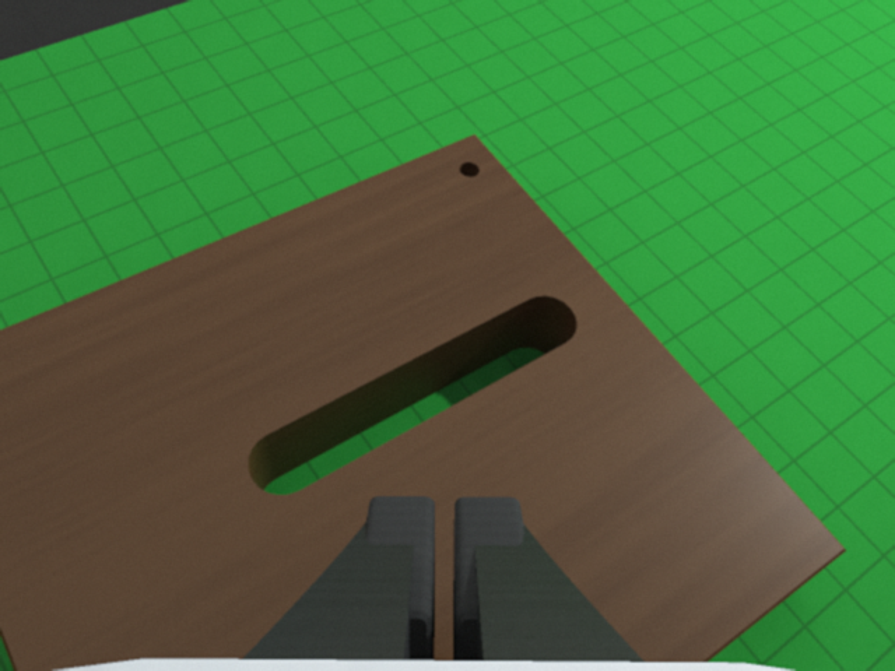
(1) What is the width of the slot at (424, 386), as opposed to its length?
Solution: 11 millimetres
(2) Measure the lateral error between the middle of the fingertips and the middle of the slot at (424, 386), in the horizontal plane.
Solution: 40 millimetres
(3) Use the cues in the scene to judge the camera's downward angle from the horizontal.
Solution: 57°
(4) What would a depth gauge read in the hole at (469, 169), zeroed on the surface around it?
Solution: 4 millimetres
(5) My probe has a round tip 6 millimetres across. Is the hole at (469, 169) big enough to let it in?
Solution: no
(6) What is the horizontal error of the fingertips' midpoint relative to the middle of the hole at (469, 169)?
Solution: 92 millimetres
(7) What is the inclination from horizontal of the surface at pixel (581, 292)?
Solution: 0°
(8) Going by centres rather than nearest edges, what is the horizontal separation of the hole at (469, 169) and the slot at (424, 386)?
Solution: 53 millimetres
